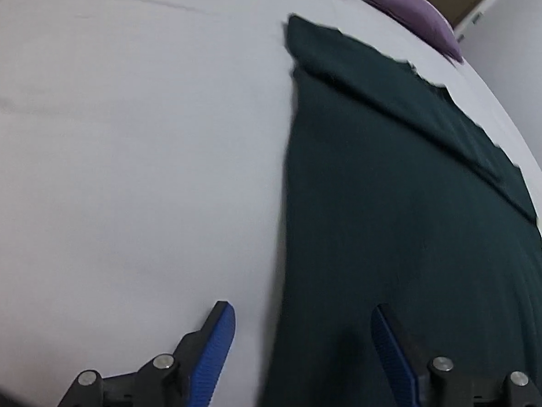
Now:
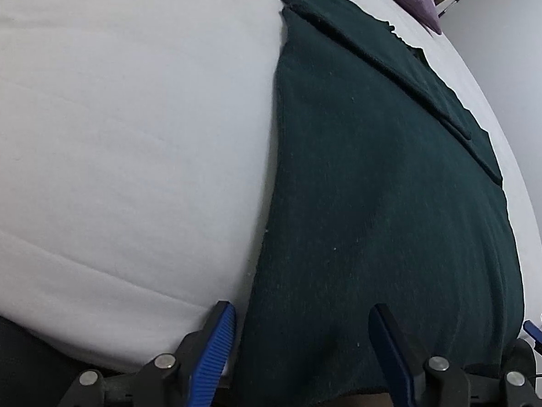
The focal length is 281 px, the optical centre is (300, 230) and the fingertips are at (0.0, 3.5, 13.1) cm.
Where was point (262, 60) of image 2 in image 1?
[271, 134]
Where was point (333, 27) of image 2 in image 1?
[348, 84]
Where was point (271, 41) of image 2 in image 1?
[281, 110]
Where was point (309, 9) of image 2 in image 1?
[322, 66]
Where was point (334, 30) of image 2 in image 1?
[350, 87]
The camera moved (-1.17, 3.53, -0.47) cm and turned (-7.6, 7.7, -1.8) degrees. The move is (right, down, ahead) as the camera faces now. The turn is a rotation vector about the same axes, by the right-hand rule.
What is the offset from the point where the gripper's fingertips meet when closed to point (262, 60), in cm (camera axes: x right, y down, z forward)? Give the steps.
In image 1: (271, 134)
Lens distortion: too large to triangulate
Depth by eye ≈ 15.2 cm
Right of the camera ≈ -2.4 cm
Down from the camera ≈ -10.7 cm
Offset = (right, down, depth) - fingertips = (-2.4, -10.7, 15.2) - (0.0, 3.5, 13.1) = (-2.4, -14.2, 2.1) cm
Is that point where the fingertips would close? no
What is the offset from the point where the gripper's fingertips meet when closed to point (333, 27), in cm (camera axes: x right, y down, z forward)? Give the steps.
In image 1: (348, 84)
Lens distortion: noticeable, but triangulation still works here
With the camera's turn undone = (348, 84) rotated by (7.6, -7.7, 1.8) degrees = (318, 37)
Parallax in x = 318 - 333 = -15 px
Pixels from centre = 318 - 300 = 18 px
Depth = (focal length * move right - pixels from centre * move ahead) / parallax = (281 * (-1.17) - 18 * (-0.47)) / (-15) = (-328.77 - (-8.46)) / (-15) = -320.31 / (-15) = 21.4 cm
Right of the camera ≈ 3.1 cm
Down from the camera ≈ -19.2 cm
Offset = (right, down, depth) - fingertips = (3.1, -19.2, 21.4) - (0.0, 3.5, 13.1) = (3.1, -22.7, 8.3) cm
Is that point where the fingertips would close? no
